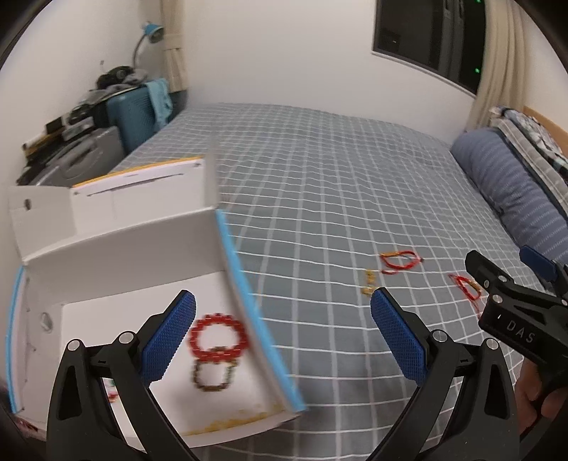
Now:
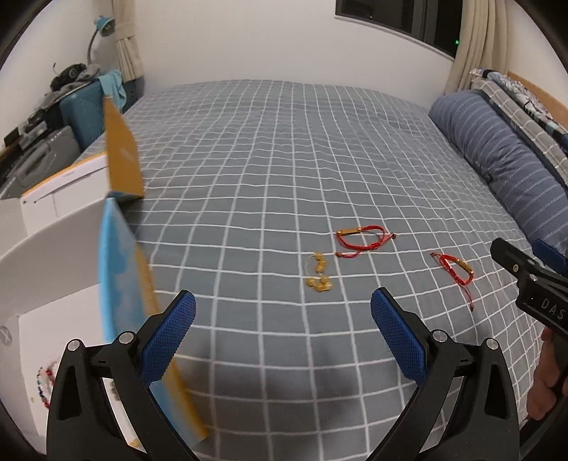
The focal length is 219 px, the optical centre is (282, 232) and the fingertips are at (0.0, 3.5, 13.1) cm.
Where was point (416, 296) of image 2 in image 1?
[438, 305]
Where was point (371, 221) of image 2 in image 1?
[404, 247]
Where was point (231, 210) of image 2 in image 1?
[297, 231]
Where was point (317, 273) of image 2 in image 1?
[369, 284]
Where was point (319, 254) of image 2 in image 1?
[369, 270]
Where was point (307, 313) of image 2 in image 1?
[364, 313]
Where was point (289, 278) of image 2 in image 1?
[349, 287]
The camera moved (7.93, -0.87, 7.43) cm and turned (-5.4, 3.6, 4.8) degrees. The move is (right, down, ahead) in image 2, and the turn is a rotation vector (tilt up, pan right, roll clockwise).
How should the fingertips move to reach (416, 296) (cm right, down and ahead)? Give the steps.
Same point in image 1: (438, 305)
Lens distortion: too large to triangulate
Depth by eye: about 23.6 cm
Right of the camera: about 17.5 cm
Down from the camera: about 8.3 cm
Offset = (right, down, depth) - fingertips = (17.5, 8.3, 23.6) - (0.0, 3.5, 13.1) = (17.5, 4.8, 10.5) cm
If I closed now, would that point be between the fingertips? no
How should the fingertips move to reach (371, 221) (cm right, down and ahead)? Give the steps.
Same point in image 1: (404, 247)
Lens distortion: too large to triangulate
Depth by eye: about 33.3 cm
Right of the camera: about 14.4 cm
Down from the camera: about -1.8 cm
Offset = (right, down, depth) - fingertips = (14.4, -1.8, 33.3) - (0.0, 3.5, 13.1) = (14.4, -5.3, 20.2) cm
If I closed now, would that point be between the fingertips? no
